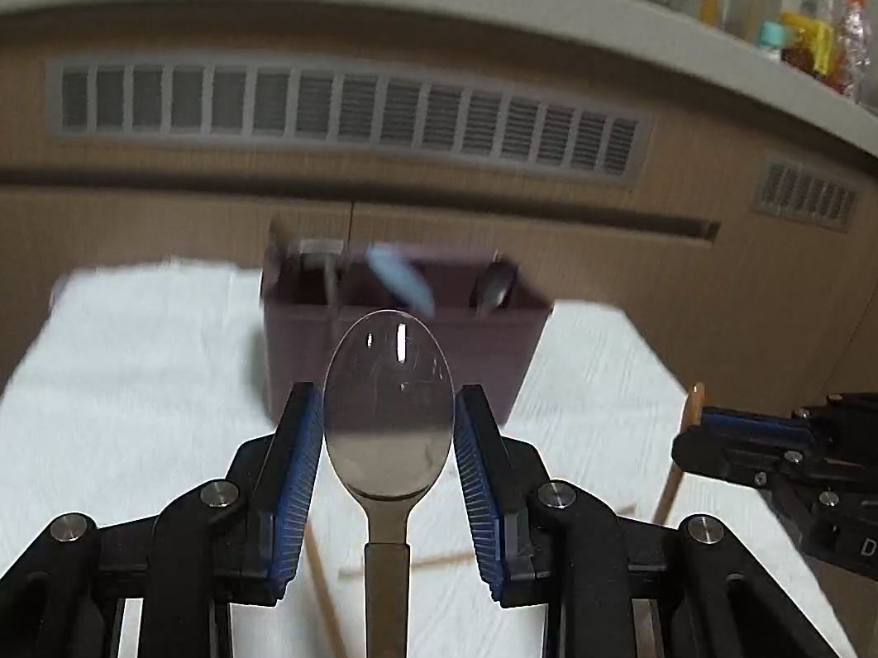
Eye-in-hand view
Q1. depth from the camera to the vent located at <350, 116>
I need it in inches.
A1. 16.9 in

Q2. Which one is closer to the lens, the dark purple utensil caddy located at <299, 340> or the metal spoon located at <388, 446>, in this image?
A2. The metal spoon

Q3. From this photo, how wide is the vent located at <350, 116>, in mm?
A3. 77 mm

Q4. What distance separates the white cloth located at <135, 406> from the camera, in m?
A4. 0.328 m

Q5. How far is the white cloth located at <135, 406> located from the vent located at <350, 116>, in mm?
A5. 293 mm

